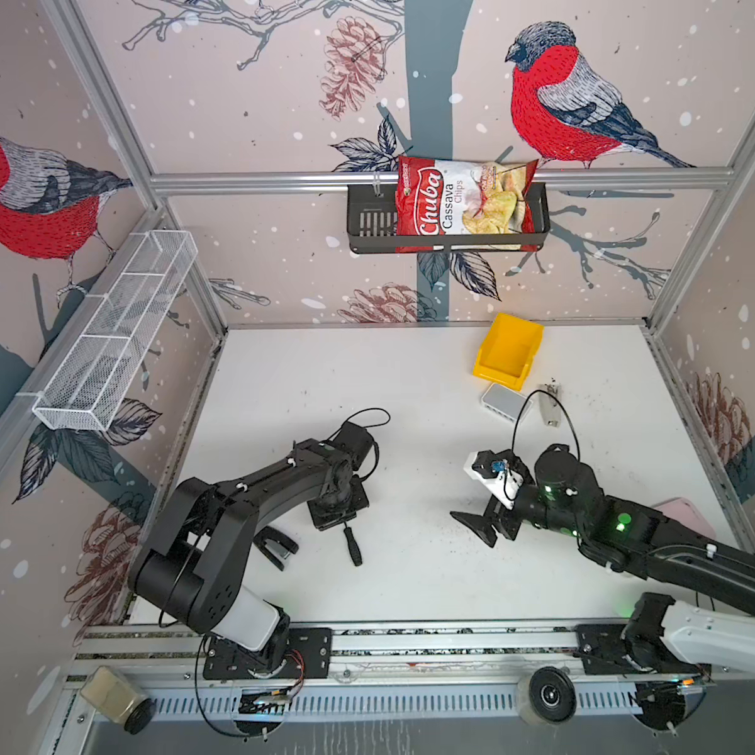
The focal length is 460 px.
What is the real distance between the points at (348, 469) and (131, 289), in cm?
56.2
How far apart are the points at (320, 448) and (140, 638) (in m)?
0.48
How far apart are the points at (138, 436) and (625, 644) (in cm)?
97.3
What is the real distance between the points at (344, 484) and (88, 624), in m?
0.52
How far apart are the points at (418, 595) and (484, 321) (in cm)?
71.4
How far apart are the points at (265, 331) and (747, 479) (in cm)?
118.8
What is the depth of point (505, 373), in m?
1.08
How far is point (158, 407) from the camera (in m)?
1.00
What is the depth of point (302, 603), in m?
0.82
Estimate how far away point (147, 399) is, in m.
0.97
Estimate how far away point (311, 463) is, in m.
0.62
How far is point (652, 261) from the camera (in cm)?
113.5
